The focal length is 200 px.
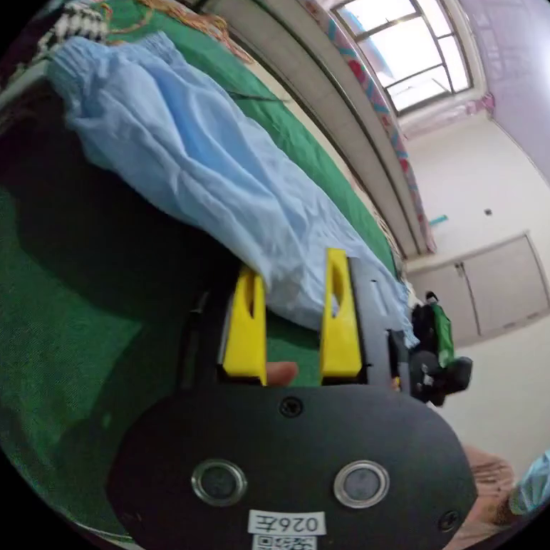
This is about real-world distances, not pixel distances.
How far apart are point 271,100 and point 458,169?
13.063ft

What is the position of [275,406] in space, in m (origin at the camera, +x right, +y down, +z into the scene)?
(-0.001, 0.037, 0.050)

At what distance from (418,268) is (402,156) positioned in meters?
2.022

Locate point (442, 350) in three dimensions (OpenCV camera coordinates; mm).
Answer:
(864, 433, 787)

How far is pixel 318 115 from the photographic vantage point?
1090mm

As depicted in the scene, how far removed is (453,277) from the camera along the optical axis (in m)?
2.190

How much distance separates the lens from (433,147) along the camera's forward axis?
259.7 centimetres

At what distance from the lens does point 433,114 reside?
2.168 m

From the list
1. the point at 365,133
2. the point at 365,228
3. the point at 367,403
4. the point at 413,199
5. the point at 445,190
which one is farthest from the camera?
the point at 445,190

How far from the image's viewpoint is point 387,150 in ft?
4.087

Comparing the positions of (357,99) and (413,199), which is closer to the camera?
(357,99)

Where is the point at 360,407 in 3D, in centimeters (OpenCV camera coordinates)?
(2.3, 3.8, 4.7)

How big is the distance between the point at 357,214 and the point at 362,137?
98.7cm

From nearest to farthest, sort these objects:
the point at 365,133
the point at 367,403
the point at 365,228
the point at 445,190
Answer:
the point at 367,403, the point at 365,228, the point at 365,133, the point at 445,190

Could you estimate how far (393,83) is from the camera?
2061 millimetres

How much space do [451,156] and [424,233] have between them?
204.2cm

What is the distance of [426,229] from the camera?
6.916ft

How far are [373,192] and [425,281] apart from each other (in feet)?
5.934

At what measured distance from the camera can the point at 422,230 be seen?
2143 mm

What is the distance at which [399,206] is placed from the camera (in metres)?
1.806

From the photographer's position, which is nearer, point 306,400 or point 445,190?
point 306,400

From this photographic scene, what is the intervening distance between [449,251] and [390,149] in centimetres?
215.4
